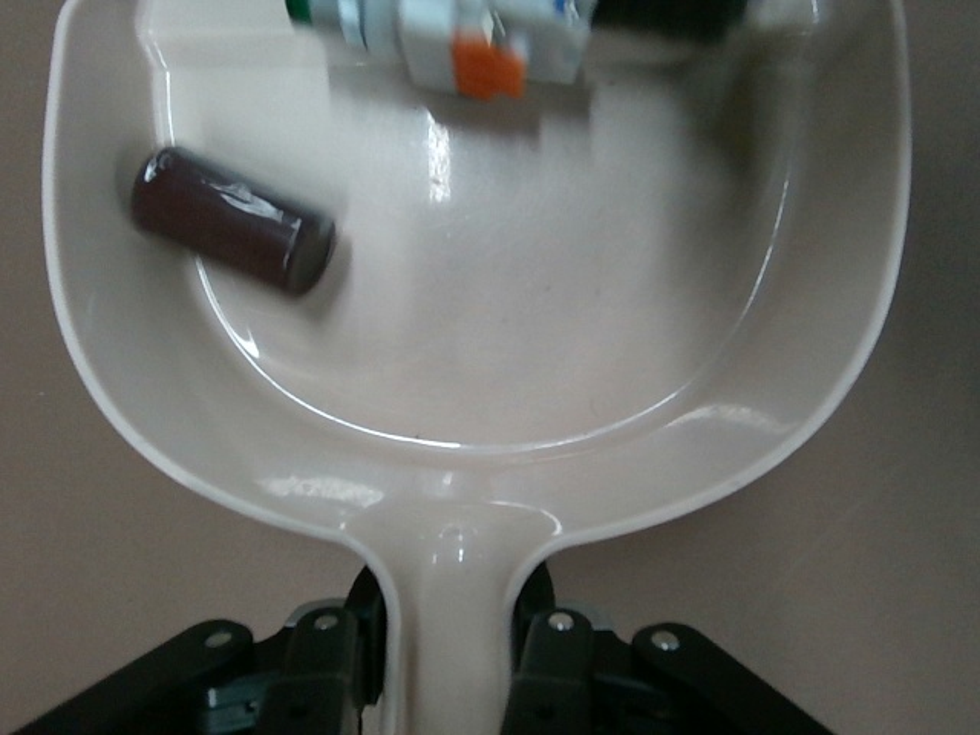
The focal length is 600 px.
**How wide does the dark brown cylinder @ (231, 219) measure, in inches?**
1.1

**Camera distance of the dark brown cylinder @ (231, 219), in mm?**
183

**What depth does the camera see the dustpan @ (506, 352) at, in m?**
0.200

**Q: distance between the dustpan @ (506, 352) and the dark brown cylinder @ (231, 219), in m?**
0.096

